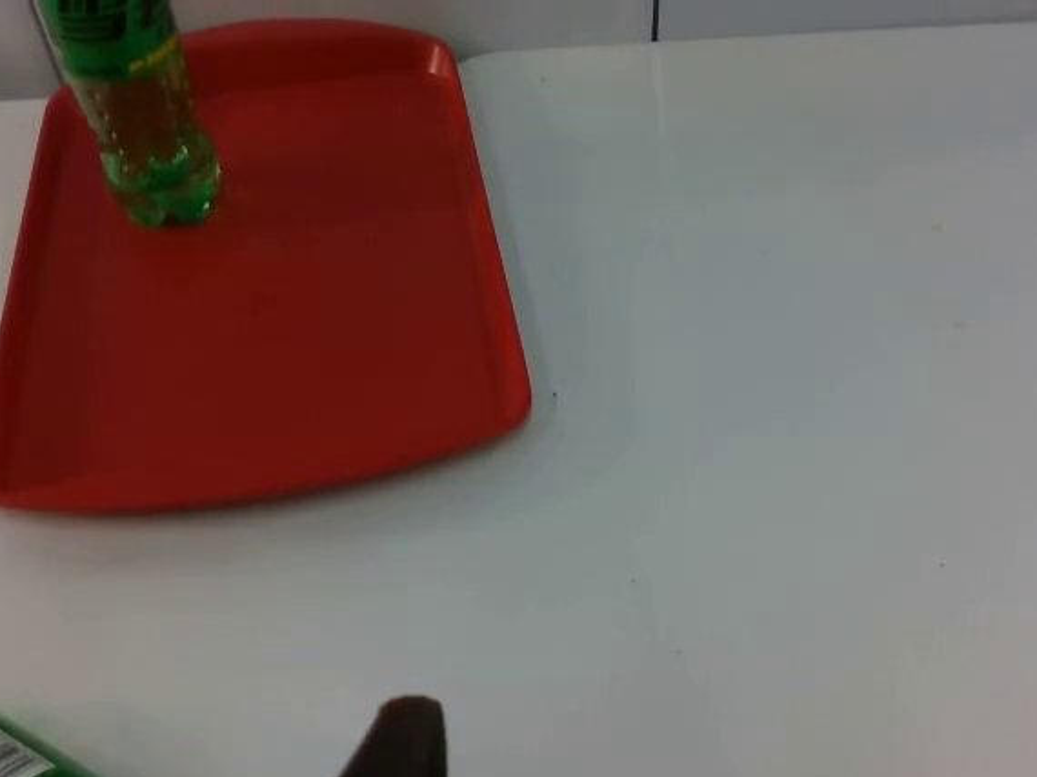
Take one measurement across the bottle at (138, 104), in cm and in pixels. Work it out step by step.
Real size ≈ 5.5 cm
Edges: (87, 120), (189, 89)
Apparent size = √((189 - 87)² + (120 - 89)²) = 107 px
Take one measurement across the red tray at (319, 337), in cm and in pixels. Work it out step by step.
Real size ≈ 25.5 cm
Edges: (7, 300), (490, 222)
Apparent size = √((490 - 7)² + (300 - 222)²) = 489 px
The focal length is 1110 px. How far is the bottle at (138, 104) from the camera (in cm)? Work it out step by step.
Distance = focal length × real size / apparent size = 1110 × 5.5 / 107 = 57.1 cm
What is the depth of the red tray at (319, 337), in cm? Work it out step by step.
Distance = focal length × real size / apparent size = 1110 × 25.5 / 489 = 57.9 cm
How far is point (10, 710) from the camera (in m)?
0.439
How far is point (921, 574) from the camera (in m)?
0.450
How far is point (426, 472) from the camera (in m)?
0.502
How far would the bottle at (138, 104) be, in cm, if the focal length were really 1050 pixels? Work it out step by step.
Distance = focal length × real size / apparent size = 1050 × 5.5 / 107 = 54.0 cm
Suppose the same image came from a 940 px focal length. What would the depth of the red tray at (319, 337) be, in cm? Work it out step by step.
Distance = focal length × real size / apparent size = 940 × 25.5 / 489 = 49.0 cm
